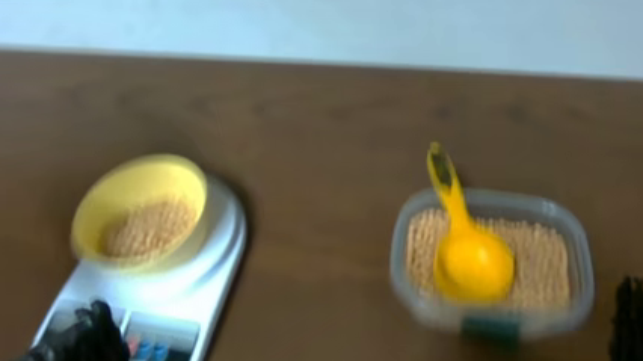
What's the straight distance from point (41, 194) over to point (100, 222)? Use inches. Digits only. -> 6.9
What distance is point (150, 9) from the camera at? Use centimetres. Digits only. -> 70.3
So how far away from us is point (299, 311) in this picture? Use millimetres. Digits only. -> 462
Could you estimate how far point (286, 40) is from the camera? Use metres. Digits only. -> 0.694
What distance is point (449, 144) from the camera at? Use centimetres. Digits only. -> 57.7
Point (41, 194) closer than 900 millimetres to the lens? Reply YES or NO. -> YES.
